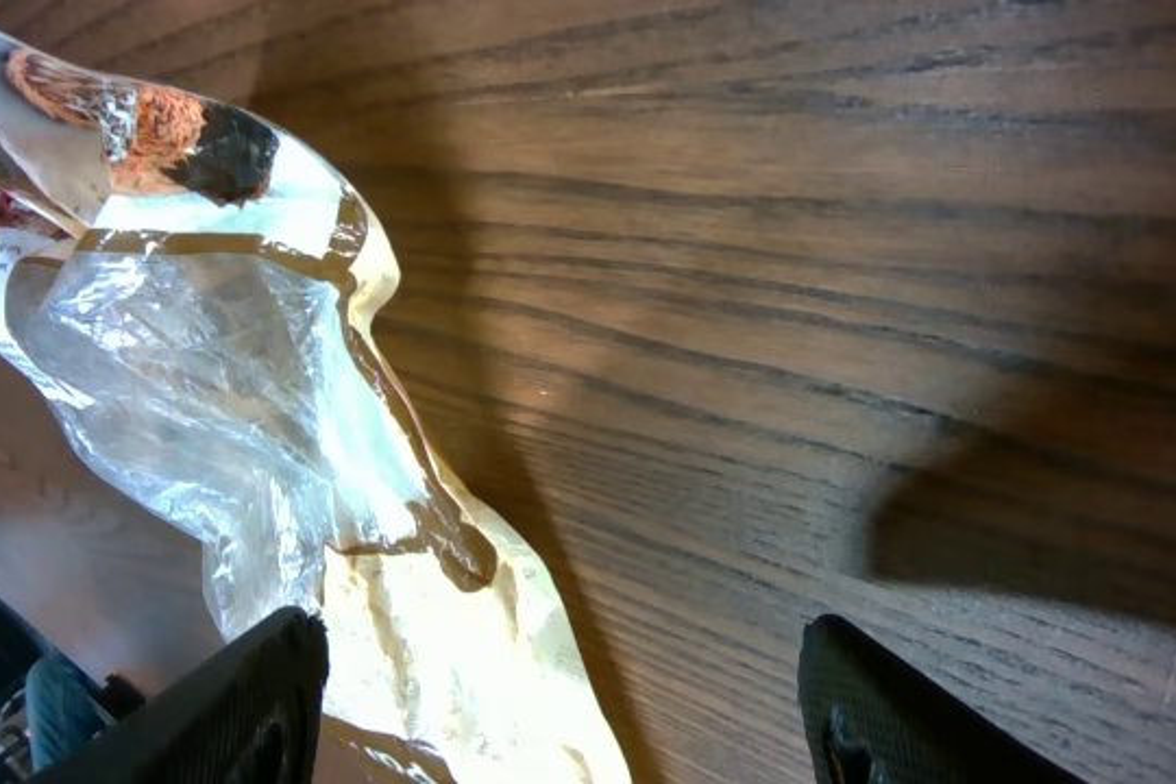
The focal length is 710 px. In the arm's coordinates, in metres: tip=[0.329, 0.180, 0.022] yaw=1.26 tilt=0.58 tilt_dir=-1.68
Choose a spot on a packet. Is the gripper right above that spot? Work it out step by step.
Packet: at (179, 323)
Going straight down, the gripper lands at: (680, 515)
Error right in the image ≈ -0.082 m
Error up in the image ≈ 0.025 m
Image right, in the arm's axes = (cos(yaw), sin(yaw)) = (cos(1.26), sin(1.26)) = (0.306, 0.952)
Image up, in the arm's axes = (-sin(yaw), cos(yaw)) = (-0.952, 0.306)
Move = error right * image right + error up * image up = -0.082 * (0.306, 0.952) + 0.025 * (-0.952, 0.306) = (-0.049, -0.070) m
Goal = tip + move = (0.329, 0.180) + (-0.049, -0.070) = (0.280, 0.110) m
Length of the move = sqrt((-0.049)^2 + (-0.070)^2) = 0.085 m
Lined up (within 0.02 m)? 0.085 >= 0.02, so no
